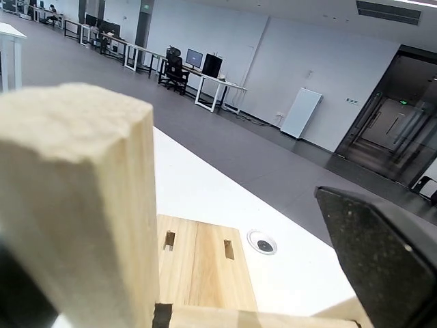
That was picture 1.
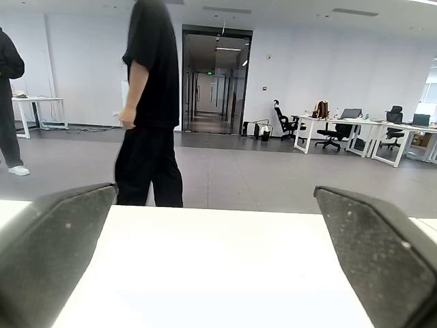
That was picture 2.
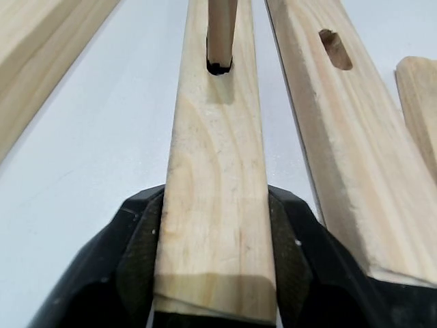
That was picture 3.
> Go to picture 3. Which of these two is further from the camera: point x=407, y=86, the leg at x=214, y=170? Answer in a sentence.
Comparing point x=407, y=86 with the leg at x=214, y=170, the object at greater depth is point x=407, y=86.
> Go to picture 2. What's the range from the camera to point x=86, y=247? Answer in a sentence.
The distance from the camera to point x=86, y=247 comes out to 3.1 inches.
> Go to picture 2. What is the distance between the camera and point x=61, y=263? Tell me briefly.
Looking through the camera, point x=61, y=263 is about 2.6 inches away.
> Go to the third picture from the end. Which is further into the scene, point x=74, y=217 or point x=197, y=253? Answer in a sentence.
Of point x=74, y=217 and point x=197, y=253, the one sitting further away is point x=197, y=253.
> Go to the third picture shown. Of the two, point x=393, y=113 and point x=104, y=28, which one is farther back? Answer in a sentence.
Out of point x=393, y=113 and point x=104, y=28, the one further from the camera is point x=104, y=28.
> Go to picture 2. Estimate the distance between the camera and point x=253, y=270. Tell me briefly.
From the lens, point x=253, y=270 is about 12.2 inches away.
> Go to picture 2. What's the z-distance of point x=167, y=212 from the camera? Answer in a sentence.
From the look of it, point x=167, y=212 is 17.1 inches from the camera.
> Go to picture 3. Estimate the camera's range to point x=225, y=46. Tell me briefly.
The z-distance from the camera to point x=225, y=46 is 3.5 inches.
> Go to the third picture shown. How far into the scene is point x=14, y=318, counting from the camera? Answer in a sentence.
The distance from the camera to point x=14, y=318 comes out to 2.9 inches.
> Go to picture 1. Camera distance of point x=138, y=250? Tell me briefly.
The depth of point x=138, y=250 is 2.2 inches.
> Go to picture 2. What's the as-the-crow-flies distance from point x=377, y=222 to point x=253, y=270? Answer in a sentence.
The actual distance between point x=377, y=222 and point x=253, y=270 is close to 10.9 inches.
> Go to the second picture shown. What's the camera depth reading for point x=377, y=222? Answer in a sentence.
Relative to the camera, point x=377, y=222 sits at a depth of 2.5 inches.
